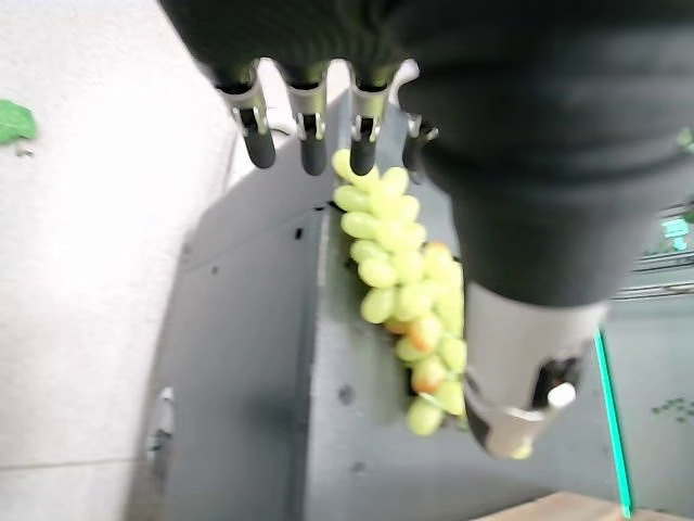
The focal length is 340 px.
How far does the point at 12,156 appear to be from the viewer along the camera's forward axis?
47.8cm

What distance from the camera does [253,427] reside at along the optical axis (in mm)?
255

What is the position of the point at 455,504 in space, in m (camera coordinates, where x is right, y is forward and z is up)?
(0.085, 0.275, -0.183)

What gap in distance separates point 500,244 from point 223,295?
0.354m

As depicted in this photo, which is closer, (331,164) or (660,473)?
(331,164)

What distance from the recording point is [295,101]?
0.403ft

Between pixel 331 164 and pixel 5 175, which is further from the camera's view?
pixel 5 175

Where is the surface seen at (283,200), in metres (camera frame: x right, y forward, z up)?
(-0.066, 0.322, 0.076)

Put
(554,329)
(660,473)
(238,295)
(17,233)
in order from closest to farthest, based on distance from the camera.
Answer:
(554,329), (238,295), (17,233), (660,473)

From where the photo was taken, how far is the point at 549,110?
4.6cm

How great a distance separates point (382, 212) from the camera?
0.238m

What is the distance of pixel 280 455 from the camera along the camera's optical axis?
0.220m

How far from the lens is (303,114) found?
128mm

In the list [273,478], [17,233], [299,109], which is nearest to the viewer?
[299,109]

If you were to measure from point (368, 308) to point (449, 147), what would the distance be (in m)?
0.179

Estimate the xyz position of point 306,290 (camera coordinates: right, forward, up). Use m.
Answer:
(-0.034, 0.248, -0.008)

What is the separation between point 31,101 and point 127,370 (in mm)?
434

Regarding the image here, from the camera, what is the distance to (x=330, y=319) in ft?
0.778

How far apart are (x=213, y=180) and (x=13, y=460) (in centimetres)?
50.3

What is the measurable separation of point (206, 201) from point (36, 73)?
303mm

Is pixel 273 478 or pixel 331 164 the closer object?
pixel 273 478

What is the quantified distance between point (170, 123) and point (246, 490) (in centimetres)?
63.8

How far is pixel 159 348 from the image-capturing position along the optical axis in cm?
53.5
